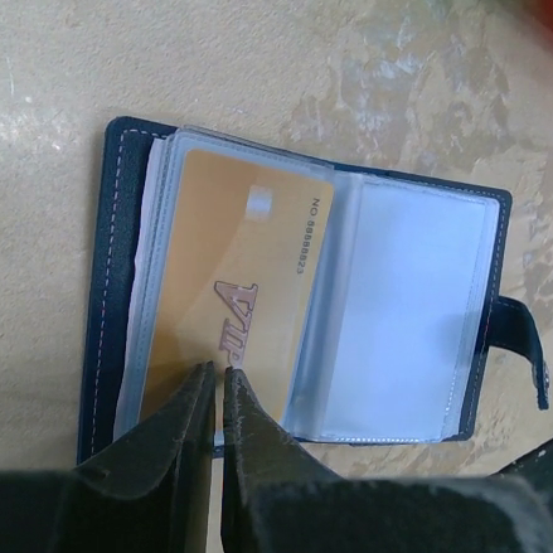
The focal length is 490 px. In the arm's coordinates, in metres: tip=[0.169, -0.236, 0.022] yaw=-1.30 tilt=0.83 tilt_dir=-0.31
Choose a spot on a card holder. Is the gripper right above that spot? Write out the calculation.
Card holder: at (407, 311)
Going straight down, the gripper lands at: (198, 365)
Offset right in the picture ≈ 0.078 m
Offset up in the picture ≈ 0.013 m
Picture right, in the arm's axes = (cos(yaw), sin(yaw)) = (cos(-1.30), sin(-1.30)) = (0.267, -0.964)
Picture up, in the arm's axes = (-sin(yaw), cos(yaw)) = (0.964, 0.267)
Move = offset right × picture right + offset up × picture up = 0.078 × (0.267, -0.964) + 0.013 × (0.964, 0.267) = (0.033, -0.072) m
Goal = tip + move = (0.169, -0.236) + (0.033, -0.072) = (0.202, -0.308) m
Length of the move = √(0.033² + (-0.072)²) = 0.079 m
Lined up (within 0.02 m)? 0.079 ≥ 0.02, so no
